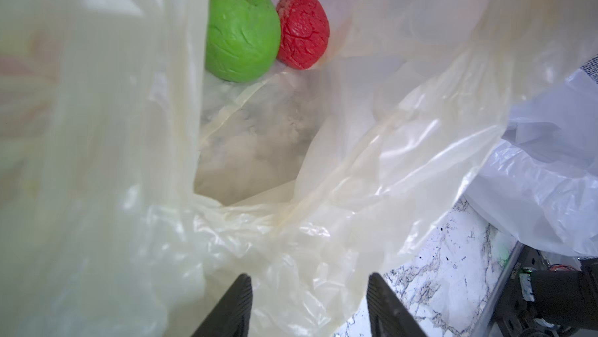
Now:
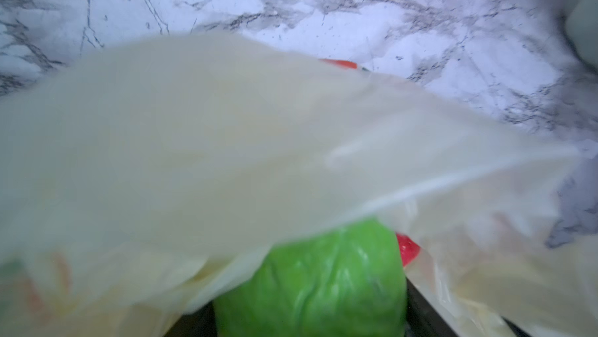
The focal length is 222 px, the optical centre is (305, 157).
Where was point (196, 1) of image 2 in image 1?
out of view
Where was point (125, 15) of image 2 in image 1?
out of view
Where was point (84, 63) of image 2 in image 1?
out of view
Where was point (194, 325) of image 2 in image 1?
on the gripper
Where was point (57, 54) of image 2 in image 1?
out of view
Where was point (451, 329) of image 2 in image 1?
moved
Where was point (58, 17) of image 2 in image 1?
out of view
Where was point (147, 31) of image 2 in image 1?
out of view
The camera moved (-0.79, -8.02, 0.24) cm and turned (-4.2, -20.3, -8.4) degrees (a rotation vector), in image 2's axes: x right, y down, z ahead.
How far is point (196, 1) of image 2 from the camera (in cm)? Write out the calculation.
Same point in image 1: out of view, so can't triangulate
Depth by eye ≈ 21.9 cm
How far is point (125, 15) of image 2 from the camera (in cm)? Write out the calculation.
Same point in image 1: out of view, so can't triangulate
Depth by eye ≈ 20.1 cm
